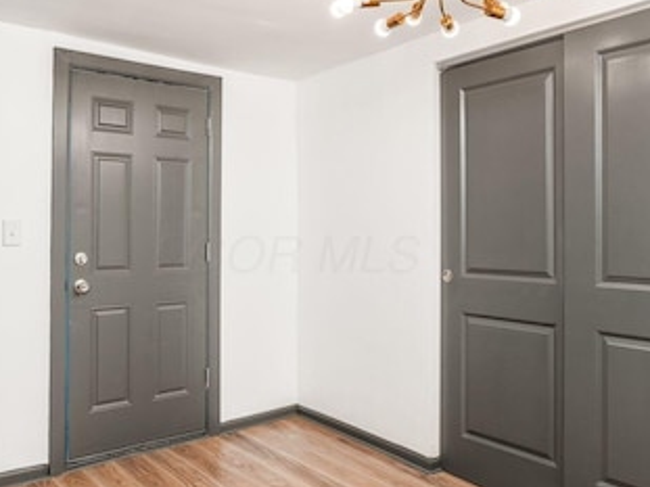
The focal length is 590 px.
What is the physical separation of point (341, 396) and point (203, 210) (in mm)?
1433

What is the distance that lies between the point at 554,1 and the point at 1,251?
110 inches

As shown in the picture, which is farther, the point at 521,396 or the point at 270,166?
the point at 270,166

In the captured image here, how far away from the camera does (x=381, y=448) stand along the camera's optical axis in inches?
133

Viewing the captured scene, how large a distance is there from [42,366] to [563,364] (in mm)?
2504

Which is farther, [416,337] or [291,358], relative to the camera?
[291,358]

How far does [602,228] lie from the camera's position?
2.48 meters

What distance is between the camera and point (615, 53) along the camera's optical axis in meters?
2.44

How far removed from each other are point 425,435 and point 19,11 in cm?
291

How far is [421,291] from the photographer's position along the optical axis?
10.5 feet

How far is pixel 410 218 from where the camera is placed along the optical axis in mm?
3257

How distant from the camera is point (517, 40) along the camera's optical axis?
8.96 ft

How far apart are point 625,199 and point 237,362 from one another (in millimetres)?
2379

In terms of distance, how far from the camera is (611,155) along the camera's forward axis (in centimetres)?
244

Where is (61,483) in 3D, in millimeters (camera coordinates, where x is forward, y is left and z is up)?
(2857, 1330, -1209)

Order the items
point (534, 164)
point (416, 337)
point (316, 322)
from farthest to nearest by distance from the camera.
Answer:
point (316, 322) > point (416, 337) > point (534, 164)

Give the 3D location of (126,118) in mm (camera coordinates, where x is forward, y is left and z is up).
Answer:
(3216, 1112, 692)

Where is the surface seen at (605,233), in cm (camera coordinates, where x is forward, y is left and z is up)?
(248, -112, 4)

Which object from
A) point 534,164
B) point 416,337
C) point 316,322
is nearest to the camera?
point 534,164

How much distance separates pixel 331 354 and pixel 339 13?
2.39 meters

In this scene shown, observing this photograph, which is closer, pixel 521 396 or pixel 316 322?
pixel 521 396

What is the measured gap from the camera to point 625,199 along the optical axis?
2.40m

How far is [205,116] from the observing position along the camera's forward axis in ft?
11.6
